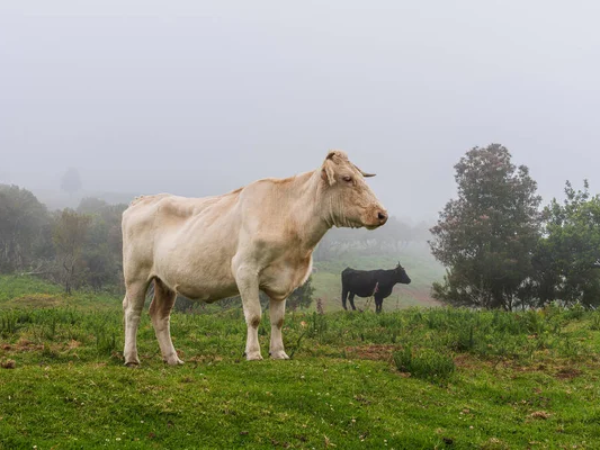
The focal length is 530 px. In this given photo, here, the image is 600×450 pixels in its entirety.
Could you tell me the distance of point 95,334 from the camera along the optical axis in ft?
37.0

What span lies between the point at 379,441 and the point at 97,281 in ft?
148

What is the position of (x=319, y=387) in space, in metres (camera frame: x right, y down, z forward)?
(0.25, 2.09, 6.86)

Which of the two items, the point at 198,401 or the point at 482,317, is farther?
the point at 482,317

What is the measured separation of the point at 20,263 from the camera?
50.9 metres

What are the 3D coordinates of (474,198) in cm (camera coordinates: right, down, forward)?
(974, -148, 2968)

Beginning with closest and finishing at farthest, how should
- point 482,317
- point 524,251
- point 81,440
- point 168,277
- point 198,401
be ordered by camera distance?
1. point 81,440
2. point 198,401
3. point 168,277
4. point 482,317
5. point 524,251

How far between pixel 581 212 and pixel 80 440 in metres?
30.8

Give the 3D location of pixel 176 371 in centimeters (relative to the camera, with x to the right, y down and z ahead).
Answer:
(-174, 206, 753)

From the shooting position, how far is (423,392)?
741 cm

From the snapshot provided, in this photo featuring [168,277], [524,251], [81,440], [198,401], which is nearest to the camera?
[81,440]

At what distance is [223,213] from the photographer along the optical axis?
824cm

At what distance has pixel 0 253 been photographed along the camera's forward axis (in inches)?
1984

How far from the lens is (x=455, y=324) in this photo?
13276 mm

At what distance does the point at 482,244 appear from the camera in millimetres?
28711

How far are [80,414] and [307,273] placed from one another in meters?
3.68

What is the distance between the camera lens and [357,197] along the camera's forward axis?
754 centimetres

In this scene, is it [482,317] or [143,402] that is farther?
[482,317]

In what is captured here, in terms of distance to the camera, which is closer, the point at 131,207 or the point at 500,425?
the point at 500,425

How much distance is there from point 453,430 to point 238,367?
3.04 m

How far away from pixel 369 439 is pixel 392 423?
0.51m

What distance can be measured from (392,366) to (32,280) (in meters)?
39.4

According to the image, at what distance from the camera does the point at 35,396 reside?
568cm
